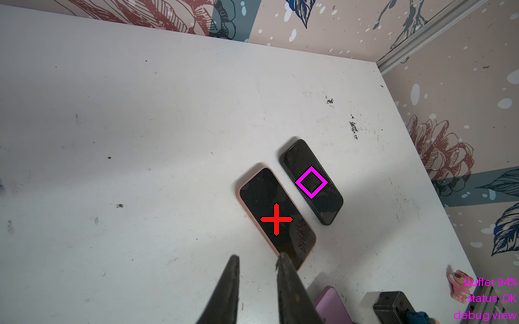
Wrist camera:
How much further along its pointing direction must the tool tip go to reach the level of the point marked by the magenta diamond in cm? 22.3 cm.
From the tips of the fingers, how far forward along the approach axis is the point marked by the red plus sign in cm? 15.3 cm.
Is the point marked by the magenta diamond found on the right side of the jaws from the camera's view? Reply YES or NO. YES.
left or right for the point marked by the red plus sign Right.
